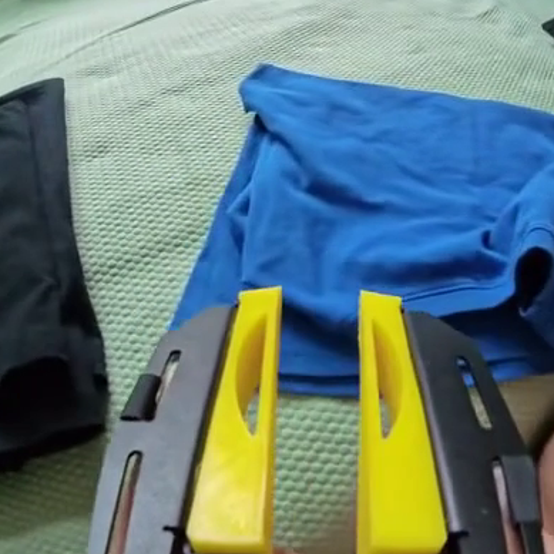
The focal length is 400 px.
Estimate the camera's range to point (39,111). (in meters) 0.395 m.
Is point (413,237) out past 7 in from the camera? yes
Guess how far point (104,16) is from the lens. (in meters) Maybe 0.656 m.
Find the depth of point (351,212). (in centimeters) Point (351,212) sits about 33.3 cm away.
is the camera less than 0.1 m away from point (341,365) no
